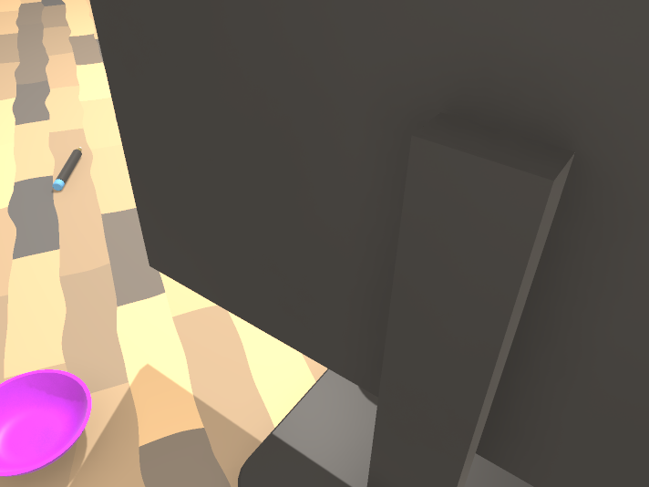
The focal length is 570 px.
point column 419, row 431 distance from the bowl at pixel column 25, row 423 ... 30.4cm
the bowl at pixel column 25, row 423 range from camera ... 43.1cm
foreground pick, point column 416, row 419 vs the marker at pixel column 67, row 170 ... Point column 416, row 419
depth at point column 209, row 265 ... 41.1cm
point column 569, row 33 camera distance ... 19.5cm
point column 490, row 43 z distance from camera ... 21.2cm
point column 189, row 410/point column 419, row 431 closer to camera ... Point column 419, row 431
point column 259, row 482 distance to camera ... 39.3cm
